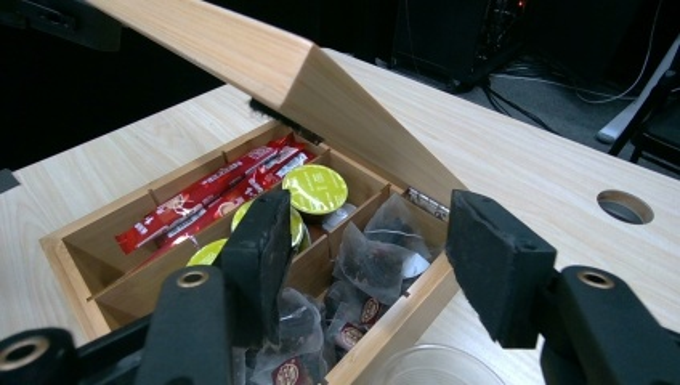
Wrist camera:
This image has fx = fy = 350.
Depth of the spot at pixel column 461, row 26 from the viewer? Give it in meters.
Roughly 1.556 meters.

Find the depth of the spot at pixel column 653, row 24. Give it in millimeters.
It's 1519 millimeters away.

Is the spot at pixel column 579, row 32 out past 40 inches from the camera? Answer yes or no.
yes

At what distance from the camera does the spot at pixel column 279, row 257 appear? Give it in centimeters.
The camera is 8.4 centimeters from the spot at pixel column 279, row 257.

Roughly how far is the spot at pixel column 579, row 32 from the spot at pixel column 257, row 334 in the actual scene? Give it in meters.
1.932 meters or so.

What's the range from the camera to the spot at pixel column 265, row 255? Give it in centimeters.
7.2 centimeters, roughly.

